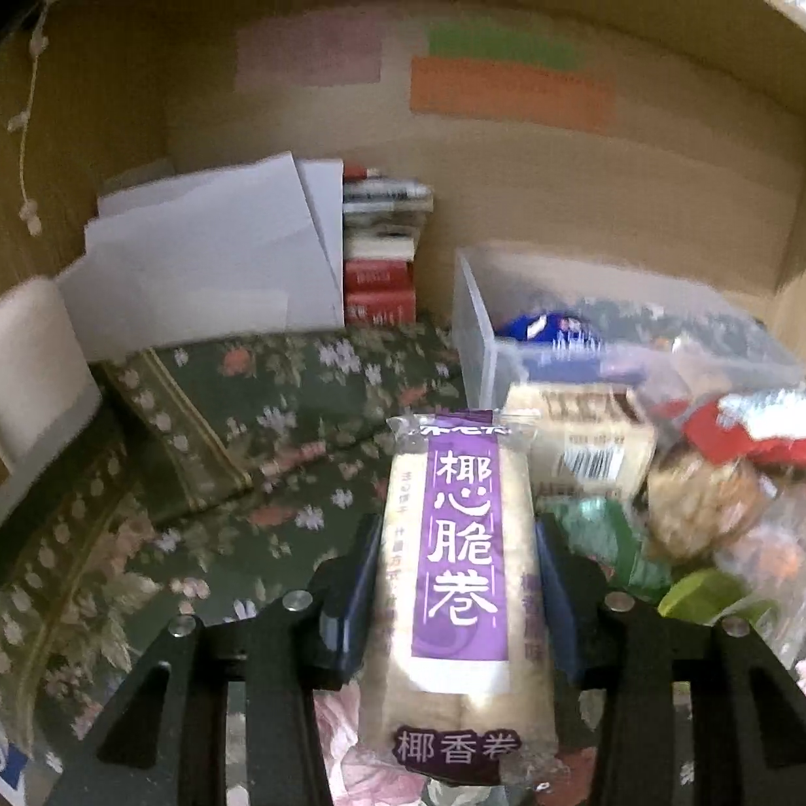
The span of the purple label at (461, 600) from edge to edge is 21 millimeters.
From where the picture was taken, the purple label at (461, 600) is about 90 millimeters away.
